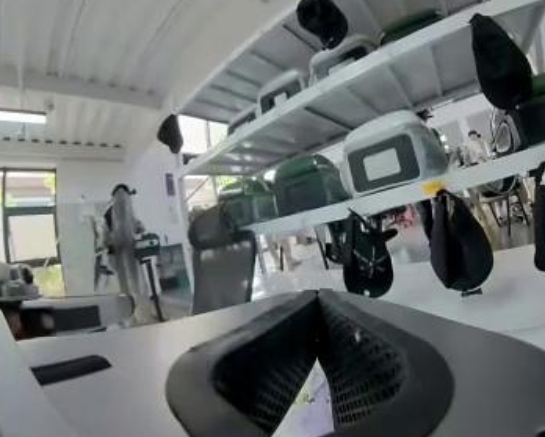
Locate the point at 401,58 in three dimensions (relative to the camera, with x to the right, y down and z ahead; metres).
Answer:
(0.368, -0.465, 0.527)

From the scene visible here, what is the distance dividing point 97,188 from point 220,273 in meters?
4.064

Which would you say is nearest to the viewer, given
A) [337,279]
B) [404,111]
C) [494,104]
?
[494,104]

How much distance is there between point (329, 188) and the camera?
3.002 ft

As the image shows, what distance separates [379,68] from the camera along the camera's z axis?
0.572m

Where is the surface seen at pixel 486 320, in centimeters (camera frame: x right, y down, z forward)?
(53.8, 29.7, 46.0)

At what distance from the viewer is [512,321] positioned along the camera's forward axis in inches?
15.58

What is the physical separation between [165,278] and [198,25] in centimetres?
368.5

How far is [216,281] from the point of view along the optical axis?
3.220 ft

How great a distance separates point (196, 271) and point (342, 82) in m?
1.020

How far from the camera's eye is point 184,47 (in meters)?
2.046

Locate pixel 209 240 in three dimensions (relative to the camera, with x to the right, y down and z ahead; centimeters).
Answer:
(-27.0, 9.6, 102.9)

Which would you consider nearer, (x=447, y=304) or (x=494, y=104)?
(x=494, y=104)

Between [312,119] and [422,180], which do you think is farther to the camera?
[312,119]

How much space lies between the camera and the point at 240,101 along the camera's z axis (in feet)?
4.785

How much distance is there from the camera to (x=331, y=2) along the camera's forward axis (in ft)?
1.943

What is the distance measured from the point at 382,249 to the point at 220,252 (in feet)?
2.119

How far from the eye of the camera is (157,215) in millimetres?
4393

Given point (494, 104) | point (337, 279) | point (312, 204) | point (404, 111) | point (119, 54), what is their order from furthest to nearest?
point (119, 54), point (337, 279), point (312, 204), point (404, 111), point (494, 104)

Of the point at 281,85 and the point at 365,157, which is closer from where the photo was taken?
the point at 365,157

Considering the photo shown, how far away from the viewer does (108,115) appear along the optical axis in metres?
3.015

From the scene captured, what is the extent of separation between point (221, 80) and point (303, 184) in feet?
2.574

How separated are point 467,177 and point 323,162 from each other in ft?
1.856
